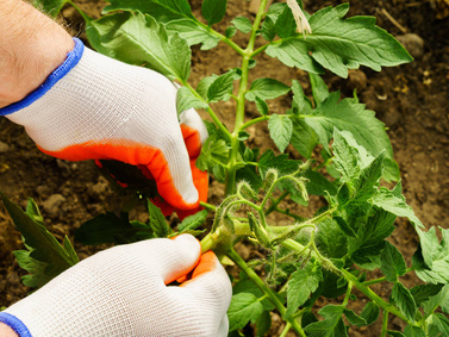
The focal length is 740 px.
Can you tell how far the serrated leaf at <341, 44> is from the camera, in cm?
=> 59.7 centimeters or so.
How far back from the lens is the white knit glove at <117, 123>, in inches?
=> Somewhere near 22.9 inches.
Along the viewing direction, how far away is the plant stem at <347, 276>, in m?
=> 0.537 meters.
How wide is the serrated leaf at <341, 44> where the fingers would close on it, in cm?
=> 5.5 centimeters, roughly.
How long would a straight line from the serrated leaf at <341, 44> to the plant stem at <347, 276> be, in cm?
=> About 18.9 centimeters apart.
